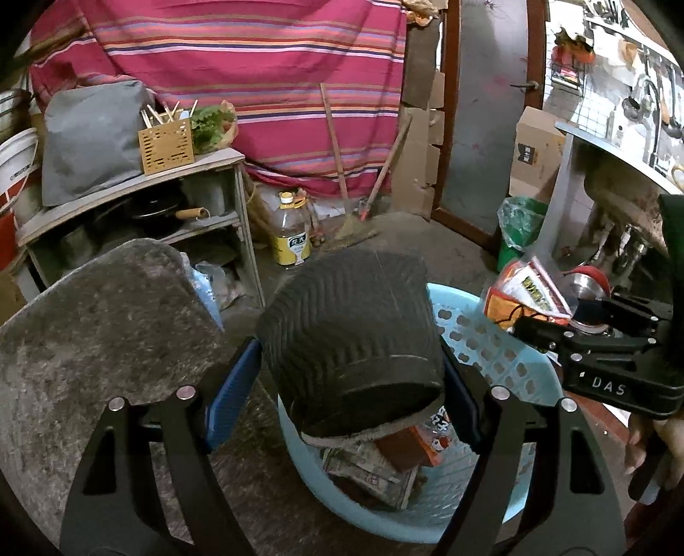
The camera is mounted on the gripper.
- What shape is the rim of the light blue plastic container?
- Round
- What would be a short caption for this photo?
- Grippers at work in a cluttered kitchen
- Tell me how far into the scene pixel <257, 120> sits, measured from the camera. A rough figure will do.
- 94 centimetres
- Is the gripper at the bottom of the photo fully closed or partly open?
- Partly open, around a dark ribbed object
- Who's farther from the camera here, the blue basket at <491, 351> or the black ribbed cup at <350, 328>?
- The blue basket
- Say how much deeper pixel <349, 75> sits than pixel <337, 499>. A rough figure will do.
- 92 centimetres
